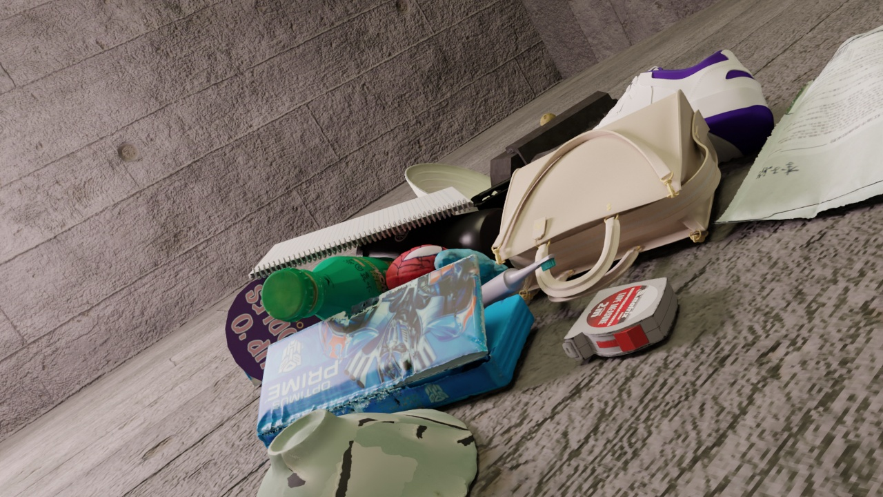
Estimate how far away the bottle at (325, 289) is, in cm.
62.0
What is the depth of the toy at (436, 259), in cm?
61.2
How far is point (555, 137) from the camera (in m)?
0.867
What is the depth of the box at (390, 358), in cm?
51.1
